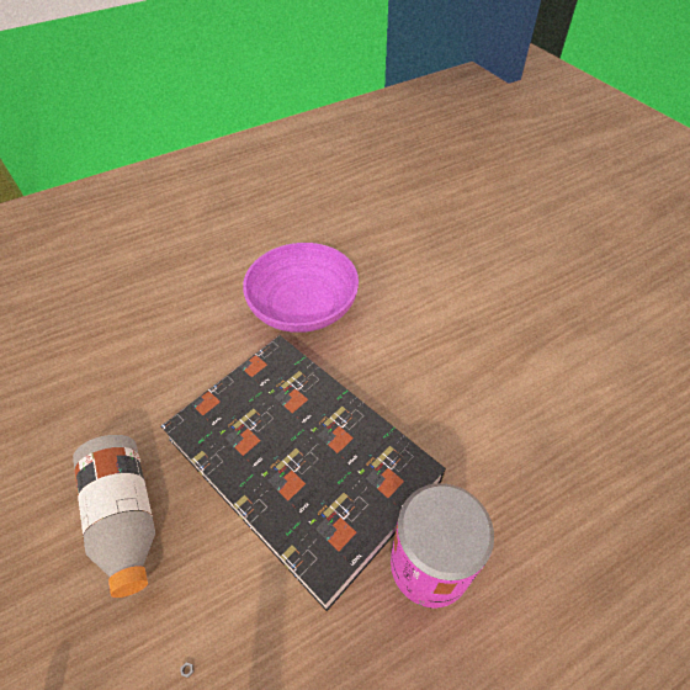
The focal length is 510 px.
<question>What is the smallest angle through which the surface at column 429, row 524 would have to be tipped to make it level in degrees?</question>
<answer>0 degrees</answer>
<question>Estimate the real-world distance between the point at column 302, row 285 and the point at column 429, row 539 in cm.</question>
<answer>40.7 cm</answer>
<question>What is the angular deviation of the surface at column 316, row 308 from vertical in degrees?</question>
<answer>90 degrees</answer>
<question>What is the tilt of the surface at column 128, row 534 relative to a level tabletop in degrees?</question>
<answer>42 degrees</answer>
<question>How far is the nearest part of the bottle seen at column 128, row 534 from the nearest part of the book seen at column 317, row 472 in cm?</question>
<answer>2.8 cm</answer>
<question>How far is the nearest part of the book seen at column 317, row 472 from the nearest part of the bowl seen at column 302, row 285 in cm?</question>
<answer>1.0 cm</answer>
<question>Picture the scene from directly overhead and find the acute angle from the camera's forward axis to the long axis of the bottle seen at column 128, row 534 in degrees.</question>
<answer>23 degrees</answer>
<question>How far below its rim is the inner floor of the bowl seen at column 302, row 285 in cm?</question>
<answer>3.8 cm</answer>
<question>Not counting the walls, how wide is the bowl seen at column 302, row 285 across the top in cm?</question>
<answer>14.0 cm</answer>
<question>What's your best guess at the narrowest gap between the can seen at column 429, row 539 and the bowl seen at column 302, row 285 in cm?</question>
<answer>25.0 cm</answer>
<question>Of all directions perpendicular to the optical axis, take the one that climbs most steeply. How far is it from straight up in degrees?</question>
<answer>53 degrees</answer>
